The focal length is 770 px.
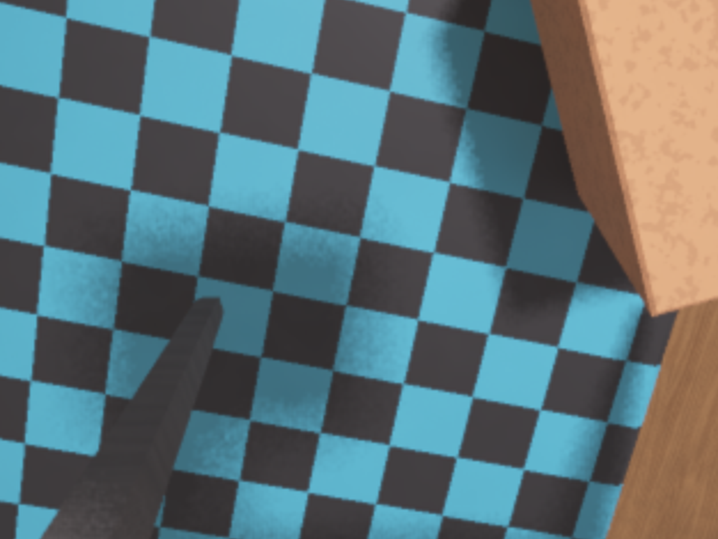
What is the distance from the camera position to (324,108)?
0.567 feet

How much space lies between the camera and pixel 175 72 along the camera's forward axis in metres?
0.174

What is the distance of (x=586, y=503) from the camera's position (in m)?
0.201

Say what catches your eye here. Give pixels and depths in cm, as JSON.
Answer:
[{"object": "box", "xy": [693, 49], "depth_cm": 9.4}]

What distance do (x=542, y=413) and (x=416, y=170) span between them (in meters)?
0.070

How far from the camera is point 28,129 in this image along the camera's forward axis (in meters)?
0.182

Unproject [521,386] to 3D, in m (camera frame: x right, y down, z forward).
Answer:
(0.041, 0.029, 0.191)

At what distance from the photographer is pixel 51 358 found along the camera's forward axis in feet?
0.663

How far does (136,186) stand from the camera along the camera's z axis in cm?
18.4

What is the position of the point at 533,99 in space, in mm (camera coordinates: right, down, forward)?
(39, -38, 166)

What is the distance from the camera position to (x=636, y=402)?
189 millimetres

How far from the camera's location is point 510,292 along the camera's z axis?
0.600 ft
